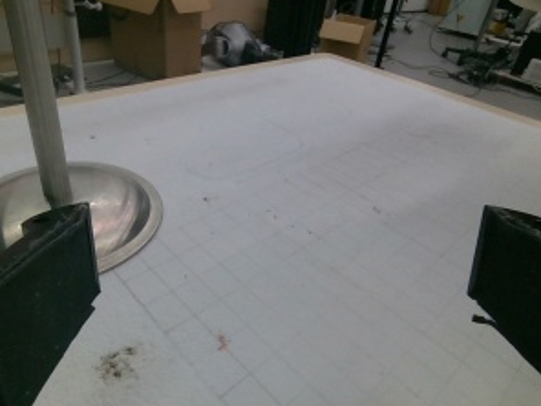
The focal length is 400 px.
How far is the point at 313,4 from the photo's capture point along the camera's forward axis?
6.368ft

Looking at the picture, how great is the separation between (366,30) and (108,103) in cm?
254.6

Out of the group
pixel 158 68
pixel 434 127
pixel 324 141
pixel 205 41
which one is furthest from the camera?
pixel 205 41

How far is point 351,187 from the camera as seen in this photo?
0.38 meters

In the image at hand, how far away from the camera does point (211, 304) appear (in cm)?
24.3

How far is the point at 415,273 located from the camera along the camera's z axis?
292 mm

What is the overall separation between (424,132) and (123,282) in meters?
0.42

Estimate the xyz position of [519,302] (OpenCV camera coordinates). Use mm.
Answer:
(46, 19, 77)

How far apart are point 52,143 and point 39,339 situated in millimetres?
223

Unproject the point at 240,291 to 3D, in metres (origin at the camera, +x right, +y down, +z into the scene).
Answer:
(-0.020, 0.057, 0.254)

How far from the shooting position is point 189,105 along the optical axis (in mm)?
496

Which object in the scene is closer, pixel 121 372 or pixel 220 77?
pixel 121 372

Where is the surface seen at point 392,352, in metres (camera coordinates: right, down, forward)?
(0.069, 0.086, 0.233)

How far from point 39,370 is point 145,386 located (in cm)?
14.6

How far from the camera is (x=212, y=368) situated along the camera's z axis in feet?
0.68

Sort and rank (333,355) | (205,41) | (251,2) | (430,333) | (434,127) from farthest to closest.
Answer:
(251,2) → (205,41) → (434,127) → (430,333) → (333,355)

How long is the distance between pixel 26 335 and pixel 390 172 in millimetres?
393

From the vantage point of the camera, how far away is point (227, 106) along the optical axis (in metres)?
0.51

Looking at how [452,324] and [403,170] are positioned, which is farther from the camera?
[403,170]

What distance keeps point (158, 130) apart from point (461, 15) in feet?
13.68

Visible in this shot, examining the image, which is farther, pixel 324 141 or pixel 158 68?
pixel 158 68

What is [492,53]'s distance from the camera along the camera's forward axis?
11.472 ft

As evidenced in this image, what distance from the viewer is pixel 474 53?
3463mm
